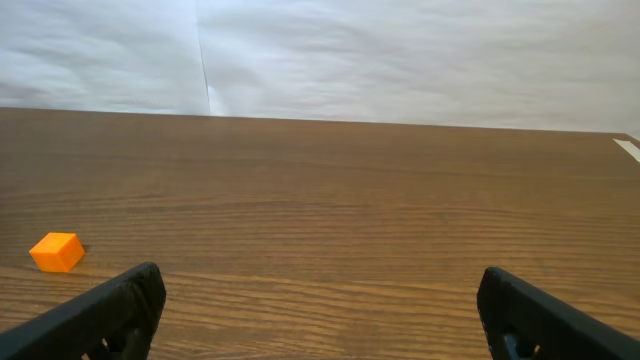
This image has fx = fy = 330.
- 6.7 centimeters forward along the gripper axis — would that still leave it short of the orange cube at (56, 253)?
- yes
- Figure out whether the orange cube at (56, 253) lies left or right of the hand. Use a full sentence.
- To line up with the orange cube at (56, 253), the gripper must shift left.
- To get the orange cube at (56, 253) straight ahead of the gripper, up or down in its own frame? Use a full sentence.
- In the gripper frame, pointing straight at the orange cube at (56, 253) requires the gripper to move down.
